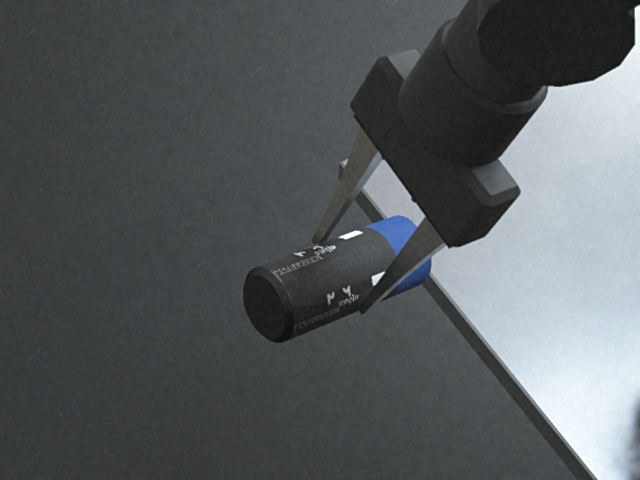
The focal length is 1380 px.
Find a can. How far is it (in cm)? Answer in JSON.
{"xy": [326, 280], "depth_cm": 91.4}
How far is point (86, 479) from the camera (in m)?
1.819
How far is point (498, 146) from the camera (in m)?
0.794
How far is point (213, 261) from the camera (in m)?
2.002
